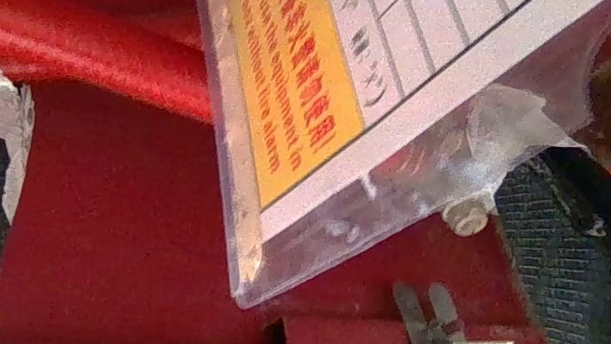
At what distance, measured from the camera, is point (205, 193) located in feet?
0.876

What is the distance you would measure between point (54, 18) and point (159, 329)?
124mm

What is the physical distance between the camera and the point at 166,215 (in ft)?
0.821

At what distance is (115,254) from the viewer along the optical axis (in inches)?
9.01

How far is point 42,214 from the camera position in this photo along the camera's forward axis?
0.716ft

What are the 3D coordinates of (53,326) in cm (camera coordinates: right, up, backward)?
(-8.8, -5.4, -20.2)

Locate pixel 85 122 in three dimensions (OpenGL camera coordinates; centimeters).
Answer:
(-9.5, 2.1, -24.7)

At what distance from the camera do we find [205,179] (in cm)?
27.0

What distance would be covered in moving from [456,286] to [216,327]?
0.499ft

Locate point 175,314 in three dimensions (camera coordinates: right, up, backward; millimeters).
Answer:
(-51, -55, -233)

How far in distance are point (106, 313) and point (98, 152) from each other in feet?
0.223

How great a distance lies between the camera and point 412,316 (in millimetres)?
302

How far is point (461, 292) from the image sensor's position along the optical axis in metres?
0.342

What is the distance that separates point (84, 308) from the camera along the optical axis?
0.211 metres

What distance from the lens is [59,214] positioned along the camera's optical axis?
0.222 metres
